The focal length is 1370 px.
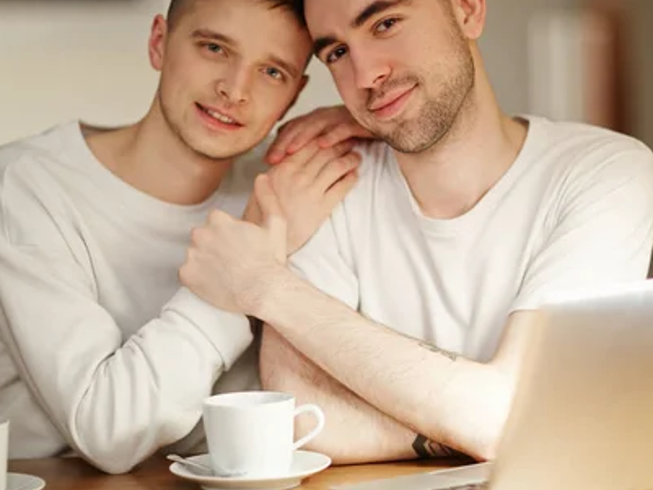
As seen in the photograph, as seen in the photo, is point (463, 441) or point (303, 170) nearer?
point (463, 441)

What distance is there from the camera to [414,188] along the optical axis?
171 centimetres

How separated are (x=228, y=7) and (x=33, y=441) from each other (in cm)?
60

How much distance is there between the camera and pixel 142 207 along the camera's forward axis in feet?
5.70

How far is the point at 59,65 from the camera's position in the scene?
4838mm

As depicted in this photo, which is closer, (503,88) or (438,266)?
(438,266)

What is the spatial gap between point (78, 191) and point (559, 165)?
0.60 meters

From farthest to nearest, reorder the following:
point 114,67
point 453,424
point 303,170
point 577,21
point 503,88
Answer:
point 114,67
point 577,21
point 503,88
point 303,170
point 453,424

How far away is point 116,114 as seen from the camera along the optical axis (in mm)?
4487

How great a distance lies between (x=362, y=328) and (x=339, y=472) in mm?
162

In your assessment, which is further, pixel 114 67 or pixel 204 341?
pixel 114 67

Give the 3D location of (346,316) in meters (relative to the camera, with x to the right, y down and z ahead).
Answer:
(0.02, 0.08, 1.52)

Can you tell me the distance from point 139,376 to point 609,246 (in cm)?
55

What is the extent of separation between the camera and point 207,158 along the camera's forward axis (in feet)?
5.72

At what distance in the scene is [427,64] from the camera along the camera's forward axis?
165 cm

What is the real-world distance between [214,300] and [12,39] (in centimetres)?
355

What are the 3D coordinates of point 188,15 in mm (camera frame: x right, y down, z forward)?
(-177, -294, 1746)

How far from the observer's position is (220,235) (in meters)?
1.62

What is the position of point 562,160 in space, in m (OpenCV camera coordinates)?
(0.29, -0.10, 1.65)

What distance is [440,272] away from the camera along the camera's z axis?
65.9 inches

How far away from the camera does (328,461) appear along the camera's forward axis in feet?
4.59

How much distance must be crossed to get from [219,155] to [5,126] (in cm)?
328

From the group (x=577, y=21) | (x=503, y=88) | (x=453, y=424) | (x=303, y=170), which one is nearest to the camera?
(x=453, y=424)
